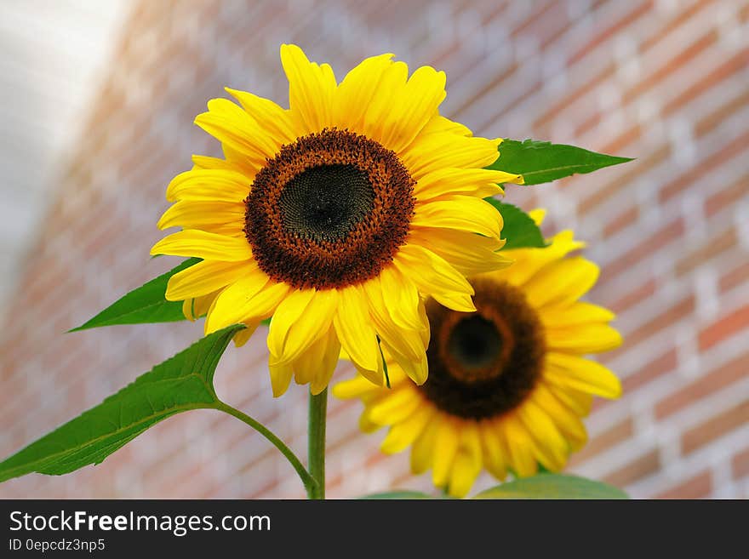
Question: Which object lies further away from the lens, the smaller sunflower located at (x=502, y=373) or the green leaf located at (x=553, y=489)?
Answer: the smaller sunflower

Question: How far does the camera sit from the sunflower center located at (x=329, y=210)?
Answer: 64.6 centimetres

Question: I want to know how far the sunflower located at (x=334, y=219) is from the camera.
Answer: 64.4 centimetres

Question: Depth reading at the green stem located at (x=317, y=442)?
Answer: 63.7 centimetres

